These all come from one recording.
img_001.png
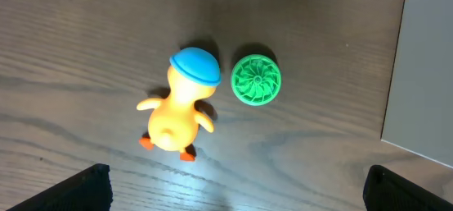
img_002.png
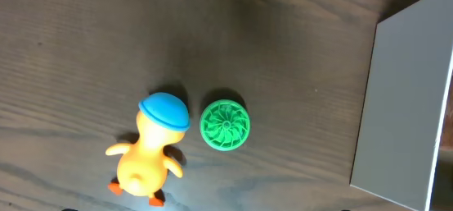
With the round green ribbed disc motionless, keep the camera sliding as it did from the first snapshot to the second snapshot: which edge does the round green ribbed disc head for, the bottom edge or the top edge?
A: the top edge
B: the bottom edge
B: the bottom edge
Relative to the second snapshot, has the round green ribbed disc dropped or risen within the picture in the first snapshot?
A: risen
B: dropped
A: risen
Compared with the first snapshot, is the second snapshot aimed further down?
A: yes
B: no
B: no
